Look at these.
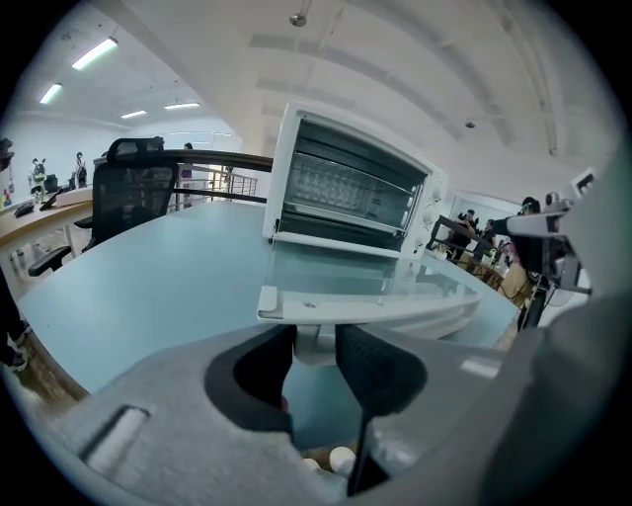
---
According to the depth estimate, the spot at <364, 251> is 33.6 cm from the camera.
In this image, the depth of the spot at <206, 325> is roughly 11.0 cm.
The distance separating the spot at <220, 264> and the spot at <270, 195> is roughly 14.1 cm.
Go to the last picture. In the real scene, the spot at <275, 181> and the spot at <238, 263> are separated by 15.0 cm, point to point.
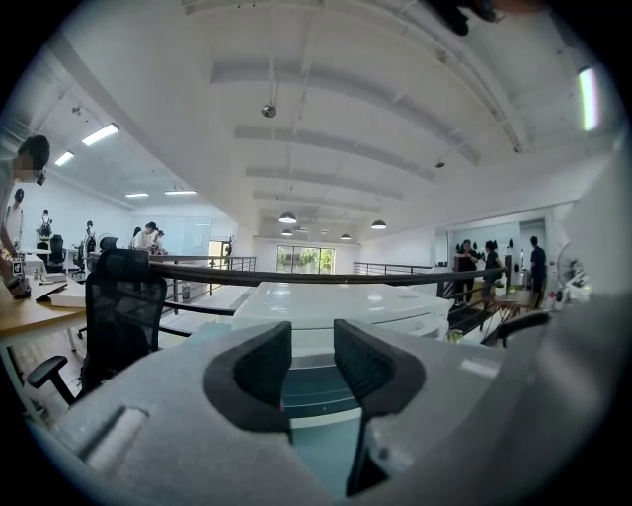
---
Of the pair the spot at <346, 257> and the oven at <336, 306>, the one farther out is the spot at <346, 257>.
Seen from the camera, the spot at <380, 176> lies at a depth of 384.8 cm.
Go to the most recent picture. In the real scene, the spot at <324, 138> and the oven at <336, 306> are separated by 358.5 cm, point to point.
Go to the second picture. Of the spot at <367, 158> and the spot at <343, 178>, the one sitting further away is the spot at <343, 178>.
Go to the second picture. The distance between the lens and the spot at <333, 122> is 233.4 cm.
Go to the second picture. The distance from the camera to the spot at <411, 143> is 254.2 cm.
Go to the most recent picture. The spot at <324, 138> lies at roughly 281.5 cm from the camera.
